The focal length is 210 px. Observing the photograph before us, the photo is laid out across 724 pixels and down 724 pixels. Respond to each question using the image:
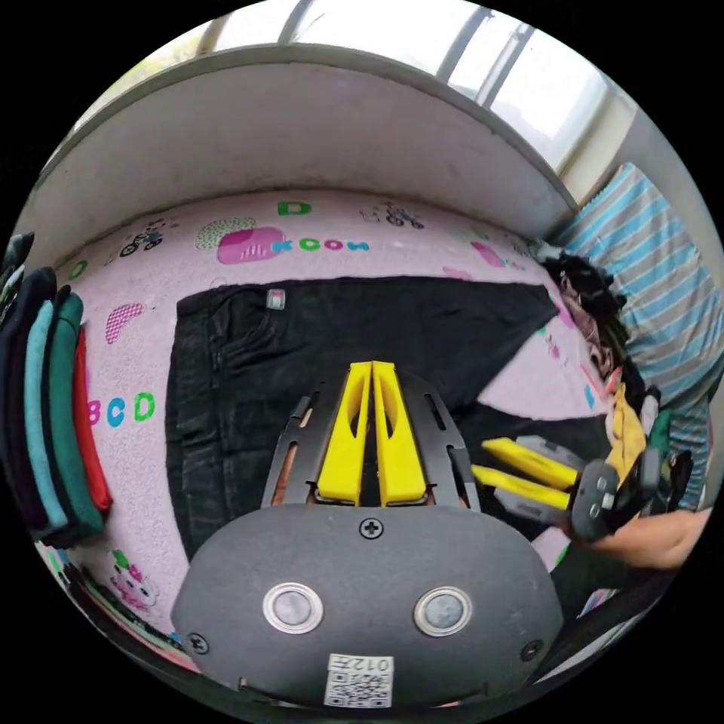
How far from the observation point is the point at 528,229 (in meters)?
1.08

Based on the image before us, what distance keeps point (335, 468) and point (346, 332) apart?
0.31m

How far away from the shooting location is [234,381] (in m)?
0.26

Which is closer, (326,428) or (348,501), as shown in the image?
(348,501)

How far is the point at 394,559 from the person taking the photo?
40 millimetres

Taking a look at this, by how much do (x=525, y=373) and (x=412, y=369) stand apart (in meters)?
0.35

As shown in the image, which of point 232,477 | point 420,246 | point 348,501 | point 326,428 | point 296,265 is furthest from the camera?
point 420,246

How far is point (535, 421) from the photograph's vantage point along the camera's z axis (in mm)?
403

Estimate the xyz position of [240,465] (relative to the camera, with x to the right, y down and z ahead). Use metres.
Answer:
(-0.163, 0.126, 0.234)

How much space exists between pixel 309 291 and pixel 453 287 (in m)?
0.38

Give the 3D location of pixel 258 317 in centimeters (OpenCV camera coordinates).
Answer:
(-17.6, -8.4, 32.0)

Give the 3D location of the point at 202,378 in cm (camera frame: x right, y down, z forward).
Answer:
(-23.1, 1.4, 25.2)

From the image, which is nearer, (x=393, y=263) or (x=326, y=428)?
(x=326, y=428)

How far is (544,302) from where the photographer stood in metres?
0.70

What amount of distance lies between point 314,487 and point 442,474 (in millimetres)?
44

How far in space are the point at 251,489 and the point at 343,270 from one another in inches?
17.79

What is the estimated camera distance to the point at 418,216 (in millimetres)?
705

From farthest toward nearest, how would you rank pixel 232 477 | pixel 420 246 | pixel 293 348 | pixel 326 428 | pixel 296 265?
pixel 420 246 > pixel 296 265 > pixel 293 348 > pixel 232 477 > pixel 326 428

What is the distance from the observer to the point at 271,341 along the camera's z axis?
30.8 centimetres

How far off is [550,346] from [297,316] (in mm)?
797

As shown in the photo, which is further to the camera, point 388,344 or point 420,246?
point 420,246

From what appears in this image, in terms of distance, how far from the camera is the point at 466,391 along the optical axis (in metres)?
0.38

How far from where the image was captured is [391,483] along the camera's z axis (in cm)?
6.4
